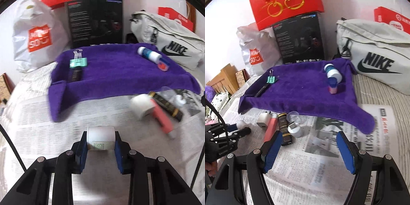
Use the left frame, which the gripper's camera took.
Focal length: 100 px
The small white jar at (100, 139): how wide? 31mm
